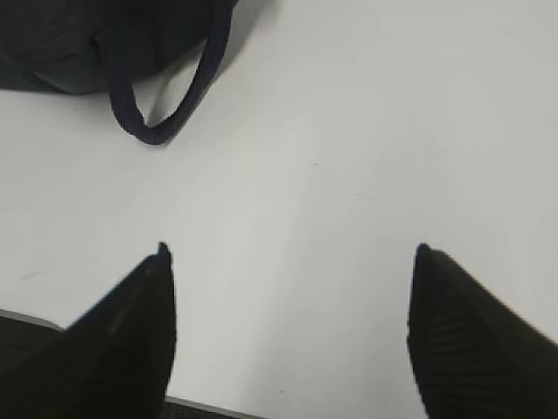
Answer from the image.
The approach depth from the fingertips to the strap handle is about 10.6 in.
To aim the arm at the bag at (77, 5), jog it 4.7 in to the left and 1.0 in up.
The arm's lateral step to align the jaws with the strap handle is 4.1 in to the left.
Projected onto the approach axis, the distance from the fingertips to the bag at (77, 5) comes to 9.5 in.
